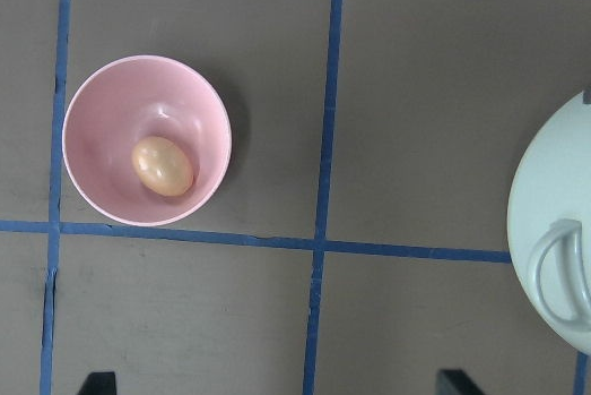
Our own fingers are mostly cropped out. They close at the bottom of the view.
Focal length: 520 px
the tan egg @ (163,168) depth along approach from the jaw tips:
0.275 metres
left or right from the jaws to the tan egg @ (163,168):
left
